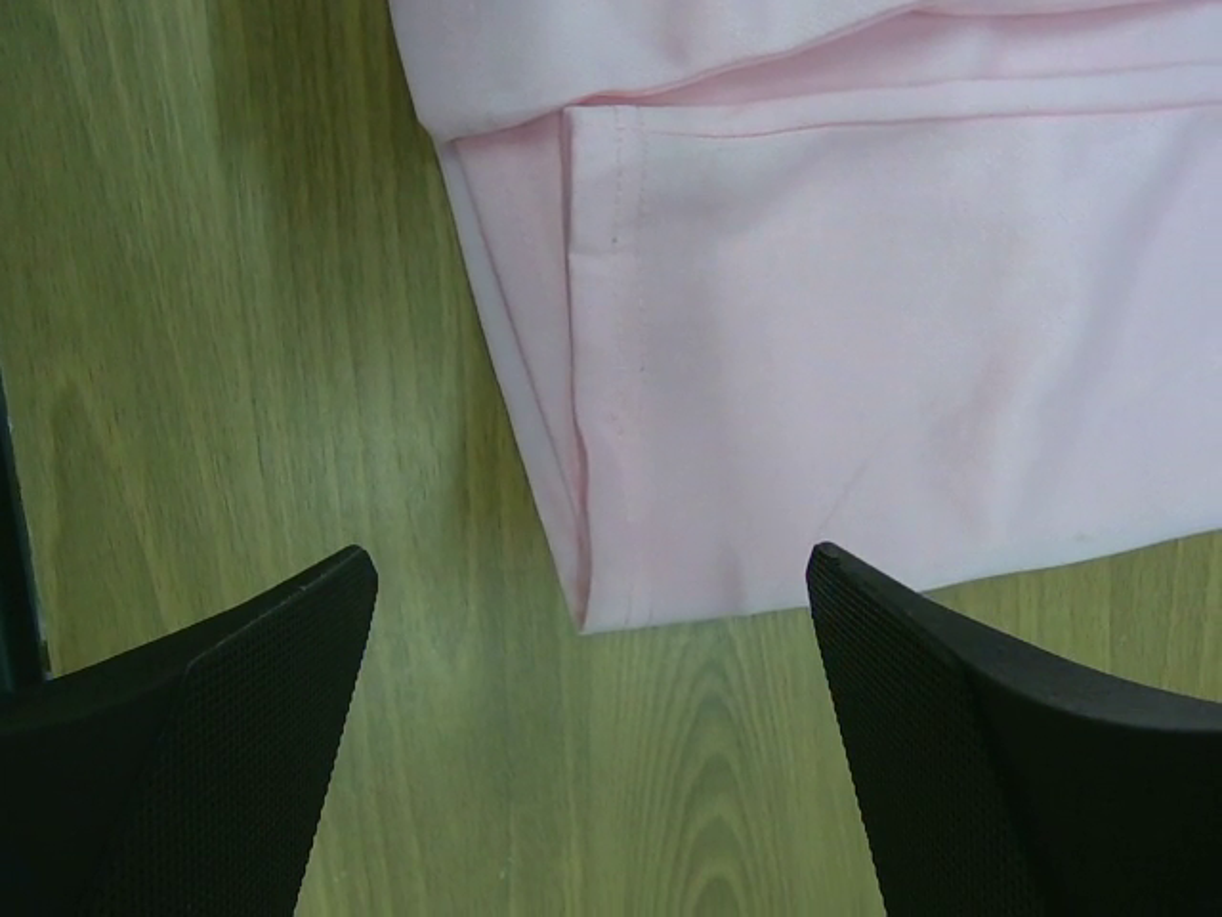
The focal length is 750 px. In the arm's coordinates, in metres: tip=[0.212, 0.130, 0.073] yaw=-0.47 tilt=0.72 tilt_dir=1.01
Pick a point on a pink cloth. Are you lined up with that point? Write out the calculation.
Pink cloth: at (860, 276)
Going straight down, the gripper lands at: (578, 504)
Gap right in the picture ≈ 0.077 m
Gap up in the picture ≈ 0.060 m
Picture right, in the arm's axes = (cos(yaw), sin(yaw)) = (cos(-0.47), sin(-0.47)) = (0.892, -0.453)
Picture up, in the arm's axes = (-sin(yaw), cos(yaw)) = (0.453, 0.892)
Move = gap right * picture right + gap up * picture up = 0.077 * (0.892, -0.453) + 0.060 * (0.453, 0.892) = (0.096, 0.019) m
Target = tip + move = (0.212, 0.130) + (0.096, 0.019) = (0.308, 0.149) m
Length of the move = sqrt(0.096^2 + 0.019^2) = 0.098 m
Lined up (within 0.02 m)? 0.098 >= 0.02, so no
